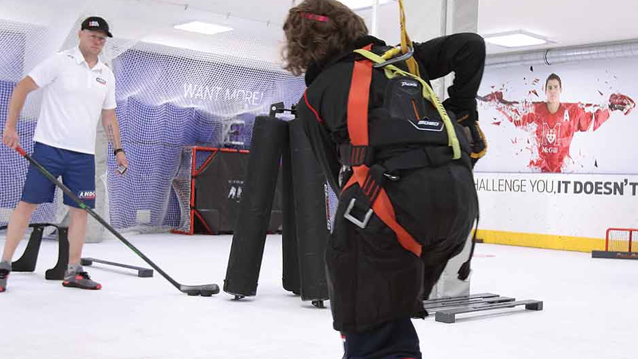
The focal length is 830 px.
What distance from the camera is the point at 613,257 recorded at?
1018cm

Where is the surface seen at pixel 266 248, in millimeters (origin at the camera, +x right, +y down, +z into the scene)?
(-616, 833, 9882)

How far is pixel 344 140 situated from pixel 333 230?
0.82 feet

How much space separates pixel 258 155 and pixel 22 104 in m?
1.48

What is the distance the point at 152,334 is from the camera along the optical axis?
12.9ft

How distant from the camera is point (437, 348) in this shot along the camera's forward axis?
12.4ft

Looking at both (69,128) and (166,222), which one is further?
(166,222)

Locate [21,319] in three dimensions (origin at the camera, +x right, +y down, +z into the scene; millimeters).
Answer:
(-1495, 712, 4222)

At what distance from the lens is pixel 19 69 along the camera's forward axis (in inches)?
450

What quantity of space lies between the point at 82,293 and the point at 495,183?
8.36m

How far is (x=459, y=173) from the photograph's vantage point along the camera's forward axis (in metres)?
1.83

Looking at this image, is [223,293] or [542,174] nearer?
[223,293]

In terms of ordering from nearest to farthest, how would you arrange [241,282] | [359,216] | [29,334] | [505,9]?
[359,216] → [29,334] → [241,282] → [505,9]

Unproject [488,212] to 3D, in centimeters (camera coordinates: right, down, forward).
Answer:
(261, 51, 1255)

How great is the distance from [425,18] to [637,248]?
21.2 feet

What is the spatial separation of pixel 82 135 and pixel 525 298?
3.21 m

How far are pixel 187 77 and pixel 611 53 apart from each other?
6136 millimetres

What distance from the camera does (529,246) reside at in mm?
11832

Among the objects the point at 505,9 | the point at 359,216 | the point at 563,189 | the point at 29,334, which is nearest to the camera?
the point at 359,216

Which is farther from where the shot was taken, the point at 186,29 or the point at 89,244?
the point at 186,29

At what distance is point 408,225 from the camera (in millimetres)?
1734

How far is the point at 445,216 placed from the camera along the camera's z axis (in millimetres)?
1754

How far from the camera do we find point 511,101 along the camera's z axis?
1249 centimetres
